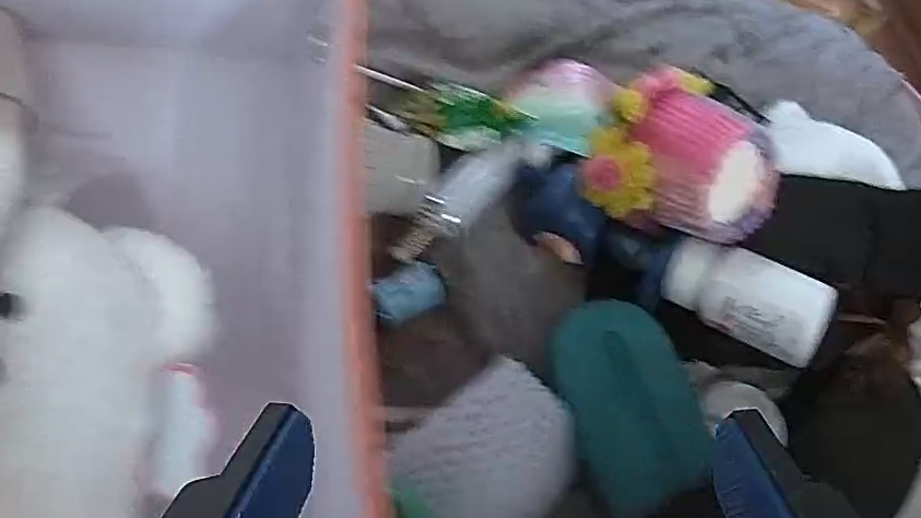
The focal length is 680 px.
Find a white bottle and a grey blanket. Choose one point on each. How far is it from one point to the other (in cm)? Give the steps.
White bottle: pixel (757, 302), depth ≈ 30.8 cm
Grey blanket: pixel (615, 12), depth ≈ 47.5 cm
Gap in the image plane ≈ 20.0 cm
Depth gap = 47.5 - 30.8 = 16.7 cm
Straight-line distance = sqrt(gap in the image plane^2 + depth gap^2) = sqrt(20.0^2 + 16.7^2) = 26.1 cm
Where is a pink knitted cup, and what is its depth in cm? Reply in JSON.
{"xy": [703, 165], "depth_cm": 30.2}
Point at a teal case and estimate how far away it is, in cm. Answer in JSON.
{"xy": [621, 405], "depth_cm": 31.8}
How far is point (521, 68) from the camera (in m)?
0.419
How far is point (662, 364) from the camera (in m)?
0.328
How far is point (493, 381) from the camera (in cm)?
32.0
